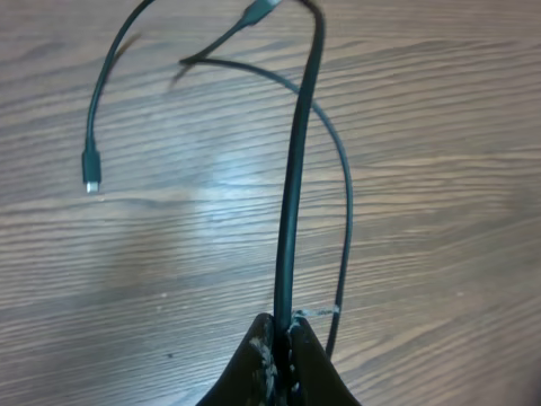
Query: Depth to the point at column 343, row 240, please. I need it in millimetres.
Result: That's 335mm.
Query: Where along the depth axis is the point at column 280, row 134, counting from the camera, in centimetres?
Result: It's 32.4cm away.
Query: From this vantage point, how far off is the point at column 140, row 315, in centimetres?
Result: Estimated at 28.8cm.
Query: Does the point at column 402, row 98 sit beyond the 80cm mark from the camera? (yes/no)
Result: No
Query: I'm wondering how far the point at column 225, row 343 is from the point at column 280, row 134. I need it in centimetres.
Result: 18.3cm or so.
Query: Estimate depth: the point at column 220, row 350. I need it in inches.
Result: Looks like 11.9in.
